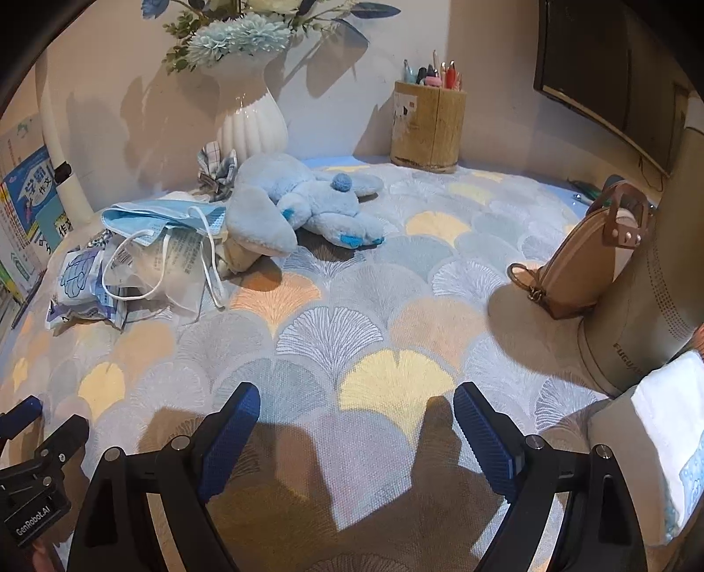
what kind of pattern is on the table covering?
overlapping fan or ginkgo leaf shapes
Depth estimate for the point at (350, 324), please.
Approximately 6.0 inches.
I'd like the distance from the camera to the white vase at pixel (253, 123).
I'd estimate 8.8 inches.
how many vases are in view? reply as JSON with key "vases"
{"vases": 1}
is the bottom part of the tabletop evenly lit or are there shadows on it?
shadows on it
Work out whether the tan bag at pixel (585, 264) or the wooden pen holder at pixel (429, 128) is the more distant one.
Looks like the wooden pen holder.
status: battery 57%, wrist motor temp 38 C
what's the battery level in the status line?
The battery is at 57%.
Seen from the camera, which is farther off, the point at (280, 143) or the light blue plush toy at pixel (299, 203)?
The point at (280, 143) is further.
